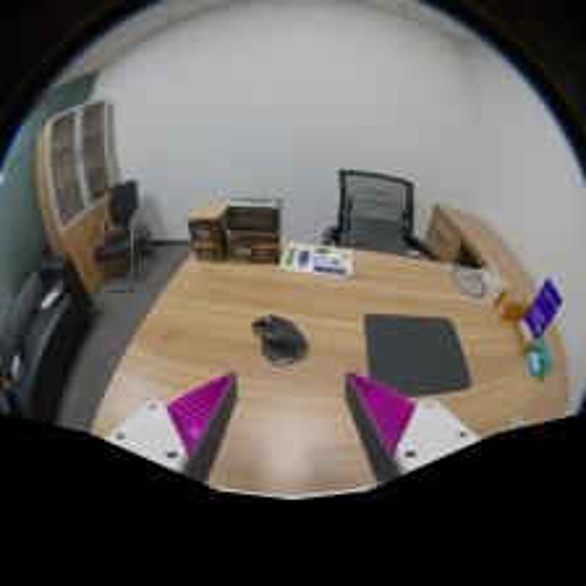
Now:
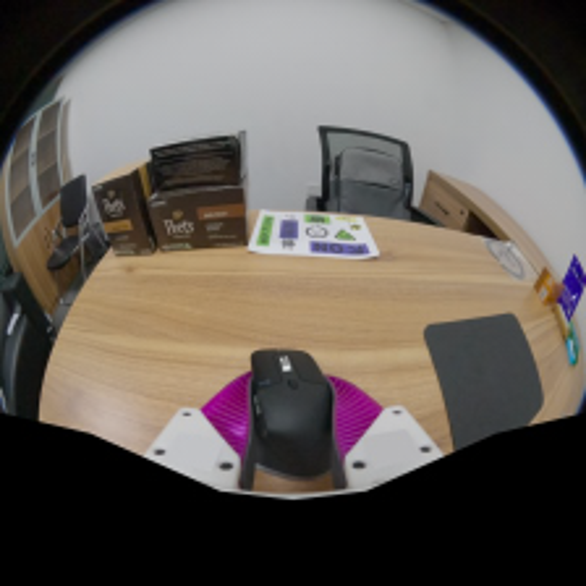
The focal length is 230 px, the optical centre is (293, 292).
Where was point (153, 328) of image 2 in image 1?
[227, 300]
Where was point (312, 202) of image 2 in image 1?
[329, 233]
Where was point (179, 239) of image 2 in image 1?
[241, 257]
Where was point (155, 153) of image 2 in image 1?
[231, 209]
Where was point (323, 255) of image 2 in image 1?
[320, 273]
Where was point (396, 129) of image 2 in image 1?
[412, 164]
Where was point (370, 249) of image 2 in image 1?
[348, 272]
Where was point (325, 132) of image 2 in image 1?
[344, 174]
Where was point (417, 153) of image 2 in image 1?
[430, 185]
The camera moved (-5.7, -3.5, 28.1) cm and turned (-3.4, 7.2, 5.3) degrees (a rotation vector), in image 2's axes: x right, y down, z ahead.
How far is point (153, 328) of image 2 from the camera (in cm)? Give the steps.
Same point in image 1: (227, 300)
Lens distortion: too large to triangulate
Estimated depth ≈ 22.8 cm
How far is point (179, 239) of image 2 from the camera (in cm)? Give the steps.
Same point in image 1: (241, 257)
Lens distortion: too large to triangulate
Estimated depth ≈ 31.4 cm
